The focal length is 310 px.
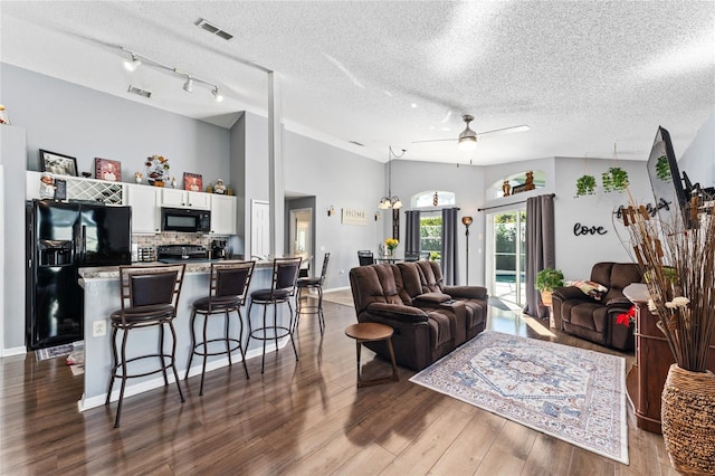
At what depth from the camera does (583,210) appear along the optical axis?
208 inches

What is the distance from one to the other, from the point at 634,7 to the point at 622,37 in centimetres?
35

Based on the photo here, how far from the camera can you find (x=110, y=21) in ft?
10.1

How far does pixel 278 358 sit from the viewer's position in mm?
3406

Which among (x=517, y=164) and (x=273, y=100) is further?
(x=517, y=164)

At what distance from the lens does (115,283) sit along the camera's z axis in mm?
2543

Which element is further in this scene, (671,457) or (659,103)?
(659,103)

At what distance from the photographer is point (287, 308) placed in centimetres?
391

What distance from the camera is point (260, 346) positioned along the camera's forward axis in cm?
354

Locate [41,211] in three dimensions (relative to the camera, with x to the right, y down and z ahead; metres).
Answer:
(-3.68, -0.31, 3.59)

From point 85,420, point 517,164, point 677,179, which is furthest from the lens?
point 517,164

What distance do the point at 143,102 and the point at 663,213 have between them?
8.28 meters

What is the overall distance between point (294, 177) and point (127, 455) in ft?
18.3

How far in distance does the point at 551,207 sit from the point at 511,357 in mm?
3267

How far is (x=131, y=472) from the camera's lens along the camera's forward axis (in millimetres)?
1727

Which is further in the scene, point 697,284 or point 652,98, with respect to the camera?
point 652,98

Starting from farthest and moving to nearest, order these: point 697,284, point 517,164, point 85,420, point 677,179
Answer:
point 517,164 > point 677,179 > point 85,420 > point 697,284

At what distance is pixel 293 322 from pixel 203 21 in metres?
3.32

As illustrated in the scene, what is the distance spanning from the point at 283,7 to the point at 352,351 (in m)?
3.50

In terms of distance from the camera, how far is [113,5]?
9.29 feet

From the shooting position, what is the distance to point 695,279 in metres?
1.61

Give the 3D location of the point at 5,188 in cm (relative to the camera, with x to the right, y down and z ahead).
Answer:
(-393, -55, 343)

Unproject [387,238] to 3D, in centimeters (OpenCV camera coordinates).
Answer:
(86, 2, 891)
